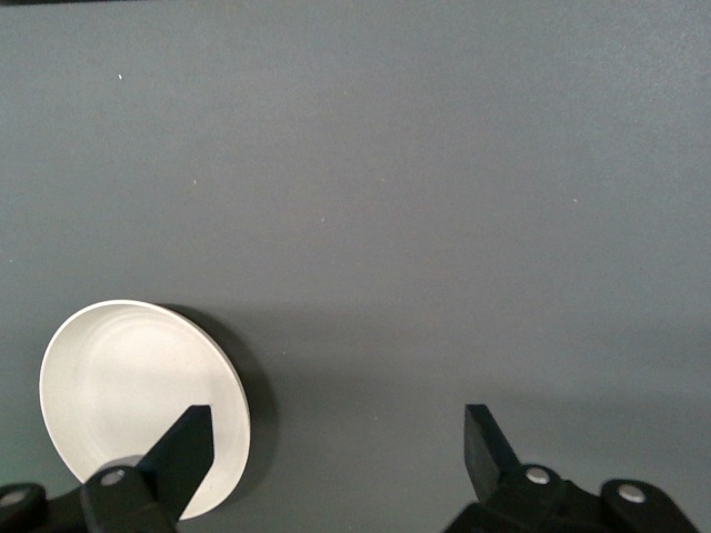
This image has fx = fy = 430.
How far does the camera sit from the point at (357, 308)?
The camera is 335mm from the point at (357, 308).

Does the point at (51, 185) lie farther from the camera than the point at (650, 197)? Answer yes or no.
Yes

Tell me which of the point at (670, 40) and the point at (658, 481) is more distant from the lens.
The farther one is the point at (658, 481).

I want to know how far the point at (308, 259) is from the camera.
It's 336mm away.

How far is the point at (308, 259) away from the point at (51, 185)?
Best guess: 238mm.

